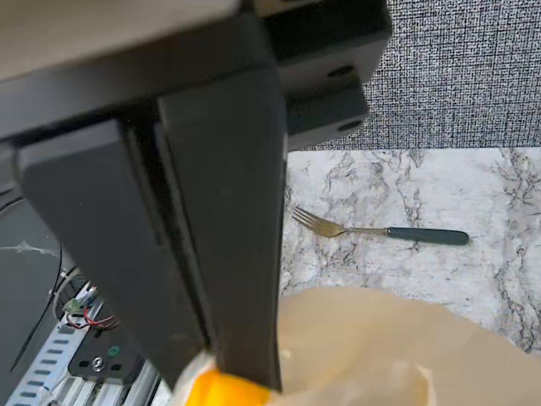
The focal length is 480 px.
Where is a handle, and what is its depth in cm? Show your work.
Pixel: (441, 236)
Endpoints: (384, 231), (470, 239)
Size in the image = sqrt((470 - 384)**2 + (239 - 231)**2) = 86 px
True size ~ 9.1 cm
Depth = focal length * true size / size in the image = 480 * 9.1 / 86 = 50.8 cm
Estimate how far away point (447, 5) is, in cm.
61.6
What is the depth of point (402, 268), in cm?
50.5
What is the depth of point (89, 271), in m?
0.080
